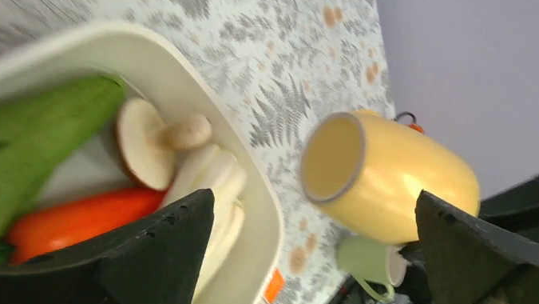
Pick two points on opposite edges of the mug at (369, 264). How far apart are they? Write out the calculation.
True span: about 13.1 cm
Endpoints: (337, 248), (401, 281)
Span in the image = sqrt((401 - 337)^2 + (281 - 248)^2) = 72 px
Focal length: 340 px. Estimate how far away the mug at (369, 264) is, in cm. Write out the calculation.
Depth = focal length * true span / span in the image = 340 * 13.1 / 72 = 61.9 cm
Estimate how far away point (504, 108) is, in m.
0.81
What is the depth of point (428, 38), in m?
0.85
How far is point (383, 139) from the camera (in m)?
0.18
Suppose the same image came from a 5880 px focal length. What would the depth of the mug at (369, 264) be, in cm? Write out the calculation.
Depth = focal length * true span / span in the image = 5880 * 13.1 / 72 = 1069.8 cm
